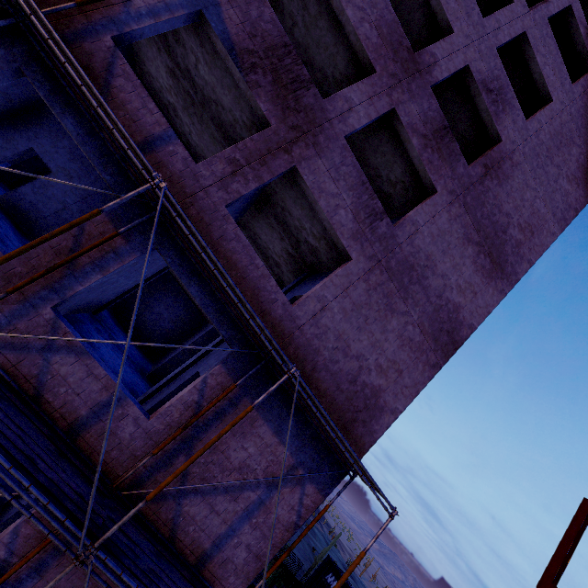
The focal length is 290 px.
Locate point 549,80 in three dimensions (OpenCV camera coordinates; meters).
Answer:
(10.43, -8.71, 11.98)

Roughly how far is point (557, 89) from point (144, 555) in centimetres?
2007

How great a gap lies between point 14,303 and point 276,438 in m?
6.02

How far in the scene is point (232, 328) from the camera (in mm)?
6848

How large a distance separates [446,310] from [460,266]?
5.28 ft

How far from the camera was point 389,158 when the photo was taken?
1066cm

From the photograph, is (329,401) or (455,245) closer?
(329,401)

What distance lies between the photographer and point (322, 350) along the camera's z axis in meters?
7.71

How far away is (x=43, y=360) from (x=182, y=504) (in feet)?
13.4

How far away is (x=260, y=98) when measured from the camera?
728 centimetres

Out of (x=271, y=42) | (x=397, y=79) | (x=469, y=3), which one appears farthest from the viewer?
(x=469, y=3)

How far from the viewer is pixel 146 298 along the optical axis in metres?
16.9

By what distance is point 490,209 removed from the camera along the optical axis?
1037 cm

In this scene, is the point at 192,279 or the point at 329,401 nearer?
the point at 192,279

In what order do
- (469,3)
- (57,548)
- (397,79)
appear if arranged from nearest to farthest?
(57,548) → (397,79) → (469,3)

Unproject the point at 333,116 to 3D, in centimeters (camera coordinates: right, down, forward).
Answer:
(107, -487, 805)

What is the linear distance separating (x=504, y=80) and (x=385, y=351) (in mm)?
11144

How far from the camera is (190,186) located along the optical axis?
6590mm

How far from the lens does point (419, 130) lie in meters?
9.22

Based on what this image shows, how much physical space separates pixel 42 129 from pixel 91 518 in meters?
14.6

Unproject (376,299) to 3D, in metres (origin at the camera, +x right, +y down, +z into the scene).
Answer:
(2.35, 0.14, 8.41)

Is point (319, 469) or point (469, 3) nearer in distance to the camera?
point (319, 469)

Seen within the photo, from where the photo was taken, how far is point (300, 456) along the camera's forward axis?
739 centimetres
